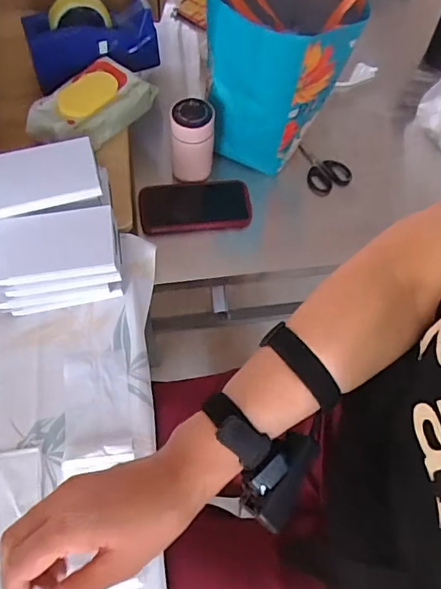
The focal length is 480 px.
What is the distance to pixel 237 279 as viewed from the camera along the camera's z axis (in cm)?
72.7

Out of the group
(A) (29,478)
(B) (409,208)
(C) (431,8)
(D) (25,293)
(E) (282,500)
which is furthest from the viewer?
(C) (431,8)

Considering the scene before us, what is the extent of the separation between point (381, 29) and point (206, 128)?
640 mm

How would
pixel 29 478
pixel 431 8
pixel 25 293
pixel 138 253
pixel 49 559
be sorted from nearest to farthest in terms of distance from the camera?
1. pixel 49 559
2. pixel 29 478
3. pixel 25 293
4. pixel 138 253
5. pixel 431 8

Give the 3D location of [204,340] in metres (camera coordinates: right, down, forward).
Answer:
(-0.036, 0.103, 1.093)

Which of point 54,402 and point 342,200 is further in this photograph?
point 342,200

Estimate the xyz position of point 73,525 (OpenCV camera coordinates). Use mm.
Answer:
(-91, 142, 303)

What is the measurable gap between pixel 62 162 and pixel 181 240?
0.683ft

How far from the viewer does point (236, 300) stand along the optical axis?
94.5 cm

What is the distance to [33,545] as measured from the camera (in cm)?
30.6

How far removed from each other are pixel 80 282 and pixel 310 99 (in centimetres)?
41.1

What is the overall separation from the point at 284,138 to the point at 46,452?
54.6 centimetres

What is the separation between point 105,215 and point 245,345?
599 mm

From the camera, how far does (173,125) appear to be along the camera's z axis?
2.223 feet

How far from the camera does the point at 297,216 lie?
781mm

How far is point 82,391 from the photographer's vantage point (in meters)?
0.576

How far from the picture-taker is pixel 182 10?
1021 millimetres

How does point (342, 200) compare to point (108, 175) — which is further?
point (342, 200)

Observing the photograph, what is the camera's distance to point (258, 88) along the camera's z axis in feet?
2.196

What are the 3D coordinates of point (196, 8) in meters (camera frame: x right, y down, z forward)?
(-0.052, -0.617, 1.020)

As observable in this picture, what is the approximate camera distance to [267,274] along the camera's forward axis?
725mm

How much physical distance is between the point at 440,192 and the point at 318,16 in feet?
1.179

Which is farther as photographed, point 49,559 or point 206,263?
point 206,263
